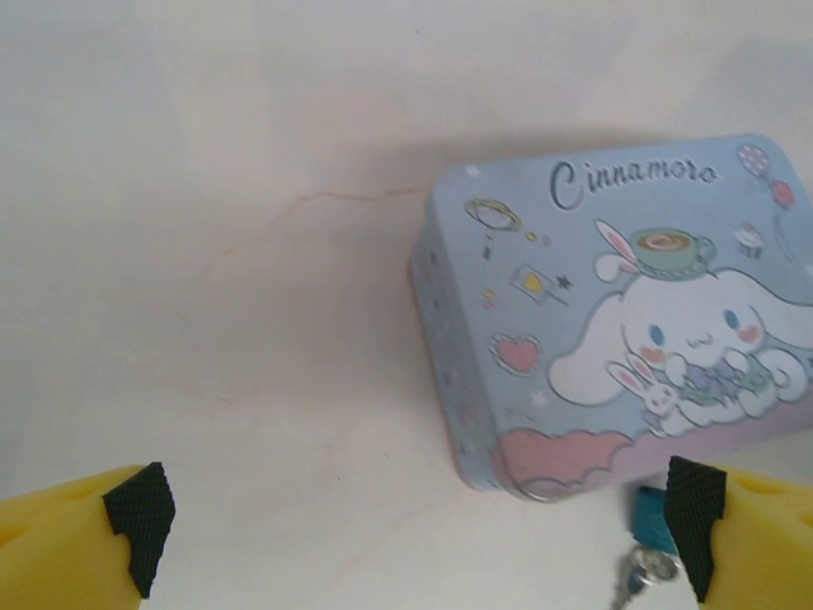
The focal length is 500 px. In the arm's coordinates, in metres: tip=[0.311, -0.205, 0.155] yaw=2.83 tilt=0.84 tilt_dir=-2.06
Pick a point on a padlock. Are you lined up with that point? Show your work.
Padlock: at (652, 519)
Spot straight below the gripper: (355, 497)
Gap right in the image: about 0.136 m
Gap up in the image: about -0.010 m
Image right, in the arm's axes = (cos(yaw), sin(yaw)) = (cos(2.83), sin(2.83)) = (-0.952, 0.307)
Image up, in the arm's axes = (-sin(yaw), cos(yaw)) = (-0.307, -0.952)
Move = gap right * image right + gap up * image up = 0.136 * (-0.952, 0.307) + (-0.010) * (-0.307, -0.952) = (-0.126, 0.051) m
New position = tip + move = (0.311, -0.205) + (-0.126, 0.051) = (0.185, -0.154) m
Length of the move = sqrt((-0.126)^2 + 0.051^2) = 0.136 m
Lined up (within 0.02 m)? 0.136 >= 0.02, so no
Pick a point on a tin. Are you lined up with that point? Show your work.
Tin: at (610, 318)
Spot straight below the gripper: (355, 497)
Gap right in the image: about 0.086 m
Gap up in the image: about 0.061 m
Image right, in the arm's axes = (cos(yaw), sin(yaw)) = (cos(2.83), sin(2.83)) = (-0.952, 0.307)
Image up, in the arm's axes = (-sin(yaw), cos(yaw)) = (-0.307, -0.952)
Move = gap right * image right + gap up * image up = 0.086 * (-0.952, 0.307) + 0.061 * (-0.307, -0.952) = (-0.101, -0.032) m
New position = tip + move = (0.311, -0.205) + (-0.101, -0.032) = (0.210, -0.237) m
Length of the move = sqrt((-0.101)^2 + (-0.032)^2) = 0.106 m
Lined up (within 0.02 m)? 0.106 >= 0.02, so no
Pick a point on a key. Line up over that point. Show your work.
Key: at (631, 585)
Spot straight below the gripper: (355, 497)
Gap right in the image: about 0.127 m
Gap up in the image: about -0.038 m
Image right, in the arm's axes = (cos(yaw), sin(yaw)) = (cos(2.83), sin(2.83)) = (-0.952, 0.307)
Image up, in the arm's axes = (-sin(yaw), cos(yaw)) = (-0.307, -0.952)
Move = gap right * image right + gap up * image up = 0.127 * (-0.952, 0.307) + (-0.038) * (-0.307, -0.952) = (-0.109, 0.075) m
New position = tip + move = (0.311, -0.205) + (-0.109, 0.075) = (0.202, -0.130) m
Length of the move = sqrt((-0.109)^2 + 0.075^2) = 0.132 m
Lined up to begin with (within 0.02 m)? 0.132 >= 0.02, so no
